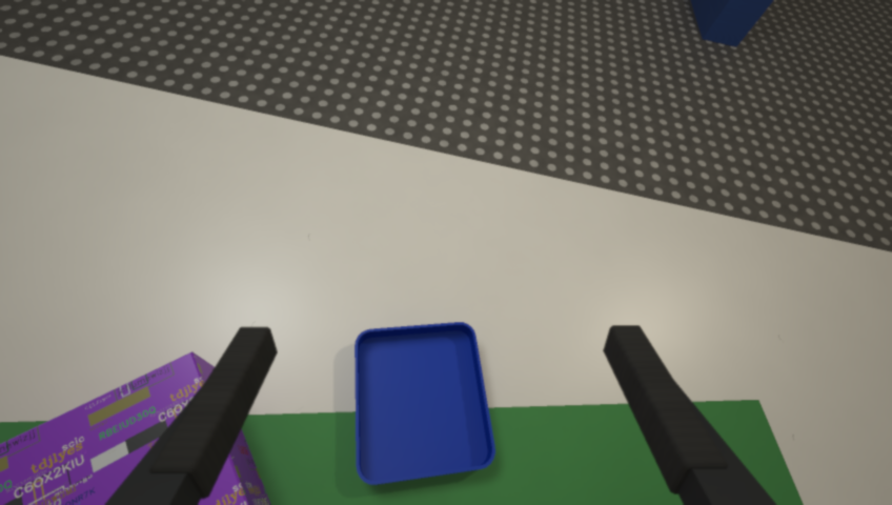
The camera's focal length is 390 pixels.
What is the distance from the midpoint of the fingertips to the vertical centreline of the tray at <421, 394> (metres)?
0.009
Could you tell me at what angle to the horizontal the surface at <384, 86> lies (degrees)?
0
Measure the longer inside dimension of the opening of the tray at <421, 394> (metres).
0.081
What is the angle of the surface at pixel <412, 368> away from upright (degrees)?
90
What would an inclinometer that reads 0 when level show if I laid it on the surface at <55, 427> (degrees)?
0
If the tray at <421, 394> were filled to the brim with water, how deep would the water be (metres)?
0.012
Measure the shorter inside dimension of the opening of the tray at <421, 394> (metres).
0.072
